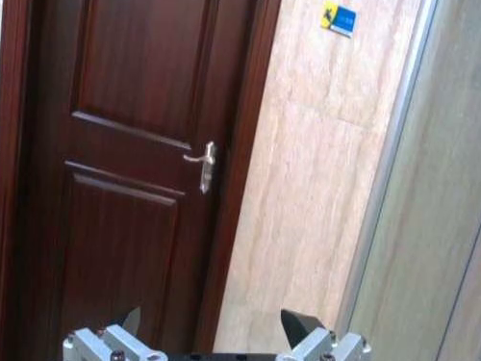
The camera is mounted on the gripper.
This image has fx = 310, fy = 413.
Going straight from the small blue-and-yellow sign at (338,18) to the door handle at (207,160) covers 60.0 cm.
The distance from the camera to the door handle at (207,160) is 121.8 cm.
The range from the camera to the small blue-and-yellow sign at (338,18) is 111.3 cm.
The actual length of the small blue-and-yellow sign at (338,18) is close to 12.4 cm.
